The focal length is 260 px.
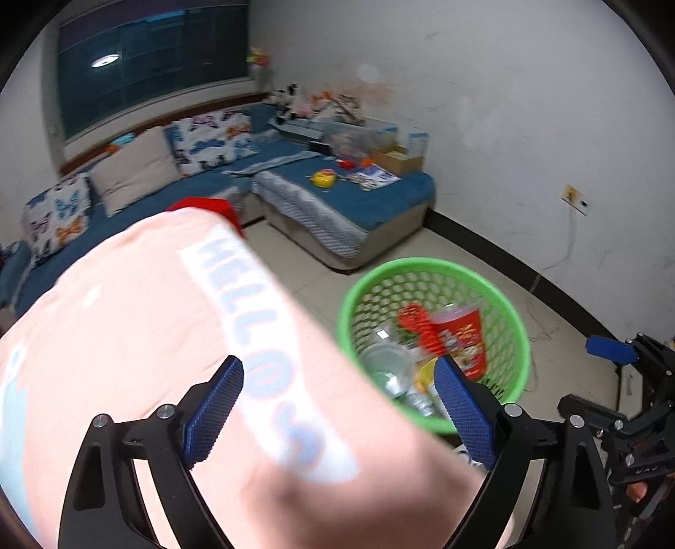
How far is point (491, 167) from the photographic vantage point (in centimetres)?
111.0

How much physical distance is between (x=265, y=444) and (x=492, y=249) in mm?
1562

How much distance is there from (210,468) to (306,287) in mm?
1072

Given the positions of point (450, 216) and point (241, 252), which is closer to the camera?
point (241, 252)

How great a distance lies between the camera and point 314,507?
0.481ft

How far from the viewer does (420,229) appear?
63.23 inches

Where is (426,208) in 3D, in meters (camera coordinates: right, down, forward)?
(0.577, -0.508, 1.556)

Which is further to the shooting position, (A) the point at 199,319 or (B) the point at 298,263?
(B) the point at 298,263

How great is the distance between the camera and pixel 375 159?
136.8cm

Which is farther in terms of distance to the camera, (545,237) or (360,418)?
(545,237)

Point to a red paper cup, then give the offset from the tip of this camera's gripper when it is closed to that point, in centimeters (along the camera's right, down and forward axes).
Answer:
(464,338), offset (18.5, 3.8, 21.1)

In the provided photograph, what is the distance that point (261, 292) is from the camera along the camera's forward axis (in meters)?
0.305

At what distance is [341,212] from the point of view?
107.1 centimetres

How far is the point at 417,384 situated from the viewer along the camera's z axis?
35.2 centimetres

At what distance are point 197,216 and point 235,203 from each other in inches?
41.13

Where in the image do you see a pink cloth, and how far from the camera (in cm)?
[168,359], 22.8 cm

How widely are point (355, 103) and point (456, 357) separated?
5.826ft

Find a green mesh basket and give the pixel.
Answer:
(517, 320)

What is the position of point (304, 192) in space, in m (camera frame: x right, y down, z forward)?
(-0.153, -0.450, 1.173)

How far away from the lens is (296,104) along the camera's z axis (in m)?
1.691
